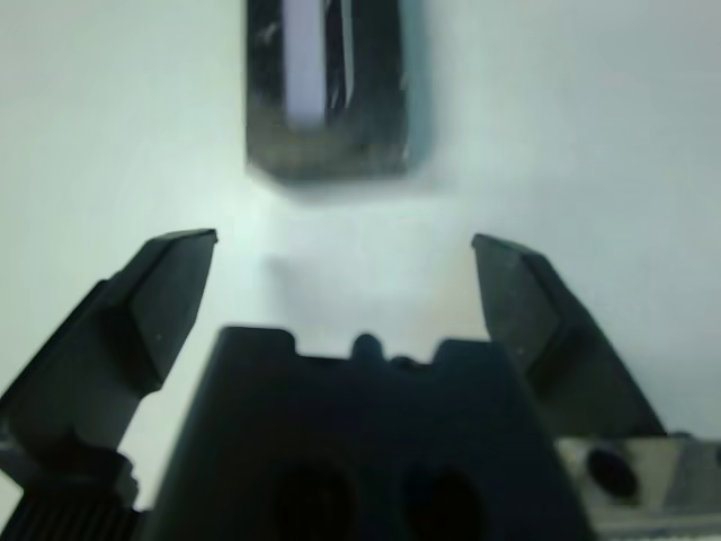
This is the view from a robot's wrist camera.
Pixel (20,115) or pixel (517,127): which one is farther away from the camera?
pixel (20,115)

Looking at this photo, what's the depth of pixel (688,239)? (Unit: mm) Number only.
106

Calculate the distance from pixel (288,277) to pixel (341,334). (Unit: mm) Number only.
31

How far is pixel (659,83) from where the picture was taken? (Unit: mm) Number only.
110

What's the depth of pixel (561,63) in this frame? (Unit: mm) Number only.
117

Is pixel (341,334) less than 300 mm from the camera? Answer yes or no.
Yes.

